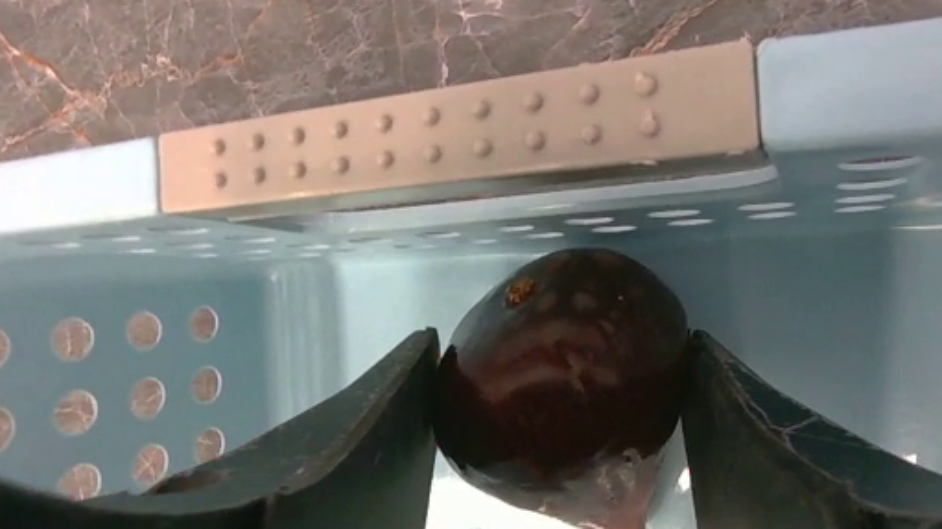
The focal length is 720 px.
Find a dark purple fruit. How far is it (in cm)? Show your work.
Position in the image: (561, 376)
Endpoints: (522, 507), (608, 250)
Size in the image = √((608 − 522)² + (507 − 250)²) = 271 px
Actual size ≈ 4.9 cm
Distance = focal length × actual size / size in the image = 720 × 4.9 / 271 = 13.0 cm
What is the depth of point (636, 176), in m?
0.083
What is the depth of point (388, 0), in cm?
18.1
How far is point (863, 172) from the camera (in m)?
0.085
